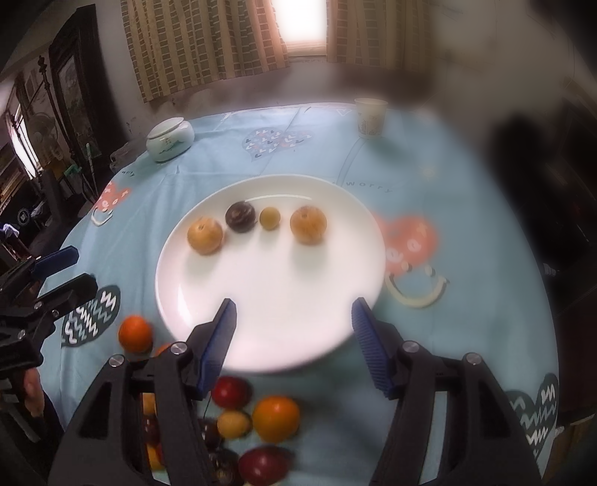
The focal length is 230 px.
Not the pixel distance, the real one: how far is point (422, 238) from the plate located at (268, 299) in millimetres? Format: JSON {"value_mm": 197}
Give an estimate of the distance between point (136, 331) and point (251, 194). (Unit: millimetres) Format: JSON {"value_mm": 235}
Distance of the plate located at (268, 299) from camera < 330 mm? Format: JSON {"value": true}
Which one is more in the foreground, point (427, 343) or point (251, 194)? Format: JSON {"value": "point (427, 343)"}
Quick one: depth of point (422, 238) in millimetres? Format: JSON {"value_mm": 255}
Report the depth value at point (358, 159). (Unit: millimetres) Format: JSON {"value_mm": 384}
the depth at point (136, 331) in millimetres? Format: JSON {"value_mm": 188}
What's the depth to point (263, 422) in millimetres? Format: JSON {"value_mm": 133}
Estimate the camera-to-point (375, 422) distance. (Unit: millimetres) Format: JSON {"value_mm": 142}
